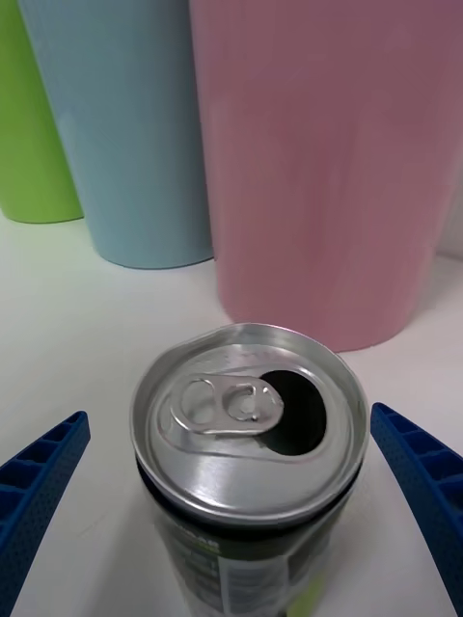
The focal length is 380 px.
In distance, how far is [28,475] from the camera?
0.109 metres

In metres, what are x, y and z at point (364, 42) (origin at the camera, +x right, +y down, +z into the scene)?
(0.051, -0.100, 0.140)

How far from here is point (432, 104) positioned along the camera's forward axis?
0.511 ft

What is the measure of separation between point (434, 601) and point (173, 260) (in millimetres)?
268

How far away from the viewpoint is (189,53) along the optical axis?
23.4 cm

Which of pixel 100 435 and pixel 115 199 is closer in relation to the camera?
pixel 100 435

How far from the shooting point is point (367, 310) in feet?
0.729

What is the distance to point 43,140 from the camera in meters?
0.359

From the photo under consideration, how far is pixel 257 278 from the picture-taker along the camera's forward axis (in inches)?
8.89

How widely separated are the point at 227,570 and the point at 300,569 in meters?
0.021

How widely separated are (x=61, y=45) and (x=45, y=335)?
18.7 centimetres

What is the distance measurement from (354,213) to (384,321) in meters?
0.081

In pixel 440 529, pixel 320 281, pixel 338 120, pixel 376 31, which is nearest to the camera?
pixel 440 529

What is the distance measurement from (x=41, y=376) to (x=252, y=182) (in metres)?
0.171

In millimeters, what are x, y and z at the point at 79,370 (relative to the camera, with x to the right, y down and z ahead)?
(-93, 37, 238)

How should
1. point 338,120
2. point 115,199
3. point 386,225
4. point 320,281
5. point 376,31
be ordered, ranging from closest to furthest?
point 376,31, point 338,120, point 386,225, point 320,281, point 115,199

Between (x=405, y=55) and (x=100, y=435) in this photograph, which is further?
(x=100, y=435)

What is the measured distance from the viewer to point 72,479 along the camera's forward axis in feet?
0.591

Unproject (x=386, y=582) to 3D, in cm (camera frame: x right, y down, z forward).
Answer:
(6.0, 10.3, 14.2)

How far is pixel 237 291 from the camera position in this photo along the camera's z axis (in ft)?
0.806

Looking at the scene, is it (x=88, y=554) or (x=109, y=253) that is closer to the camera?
(x=88, y=554)

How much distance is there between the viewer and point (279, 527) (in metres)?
0.068

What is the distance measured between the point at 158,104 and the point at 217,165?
80mm
